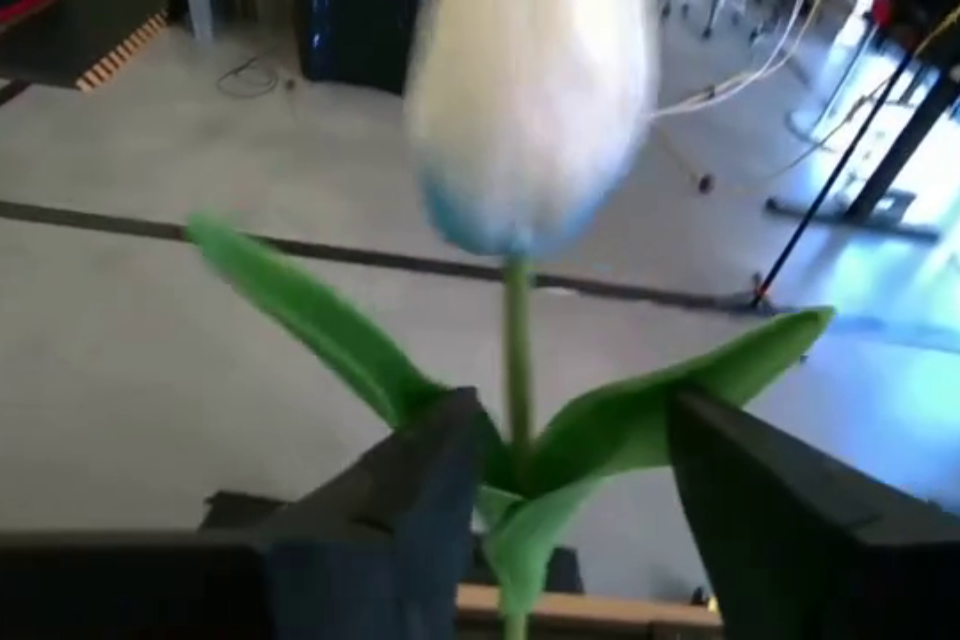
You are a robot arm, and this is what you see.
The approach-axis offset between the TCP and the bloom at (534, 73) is 0.019 m.
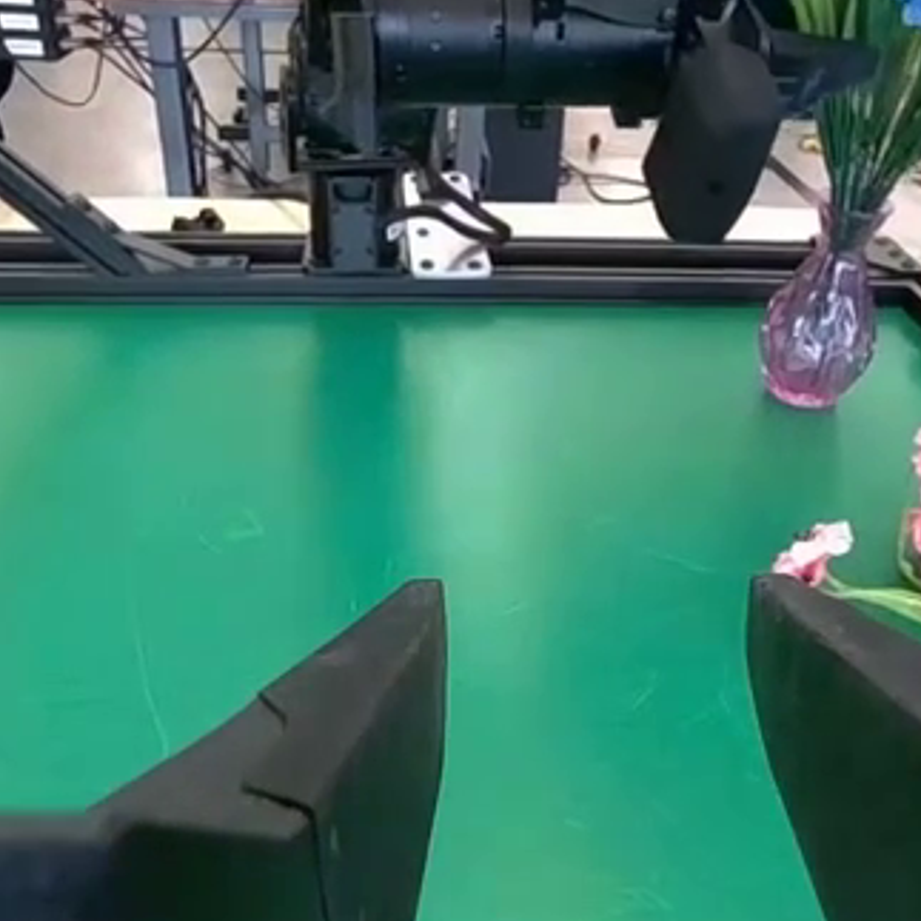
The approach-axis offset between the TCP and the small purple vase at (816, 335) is 0.384 m.
